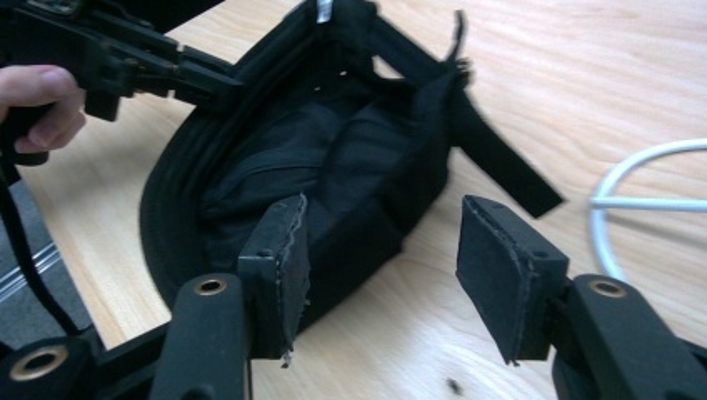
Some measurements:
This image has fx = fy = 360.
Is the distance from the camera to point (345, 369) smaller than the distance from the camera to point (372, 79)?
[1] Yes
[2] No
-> [1]
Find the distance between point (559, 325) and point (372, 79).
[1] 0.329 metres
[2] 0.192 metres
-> [2]
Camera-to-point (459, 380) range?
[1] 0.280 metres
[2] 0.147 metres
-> [2]
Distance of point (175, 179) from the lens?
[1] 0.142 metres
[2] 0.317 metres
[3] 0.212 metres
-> [3]
